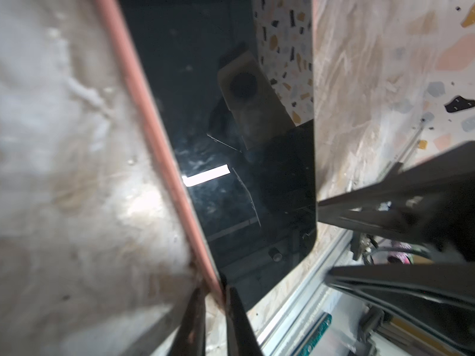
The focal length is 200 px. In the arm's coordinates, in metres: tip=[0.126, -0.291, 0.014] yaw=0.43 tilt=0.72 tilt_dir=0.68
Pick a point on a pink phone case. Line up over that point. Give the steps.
Pink phone case: pixel (151, 123)
Going straight down, the gripper lands at: (214, 303)
Offset right in the picture: about -0.023 m
Offset up in the picture: about 0.075 m
Picture right, in the arm's axes = (cos(yaw), sin(yaw)) = (cos(0.43), sin(0.43)) = (0.909, 0.417)
Picture up, in the arm's axes = (-sin(yaw), cos(yaw)) = (-0.417, 0.909)
Move = offset right * picture right + offset up * picture up = -0.023 * (0.909, 0.417) + 0.075 * (-0.417, 0.909) = (-0.052, 0.059) m
Target = tip + move = (0.126, -0.291) + (-0.052, 0.059) = (0.074, -0.232) m
Distance to move = sqrt((-0.052)^2 + 0.059^2) = 0.079 m
Lined up before moving (within 0.02 m)? 0.079 >= 0.02, so no
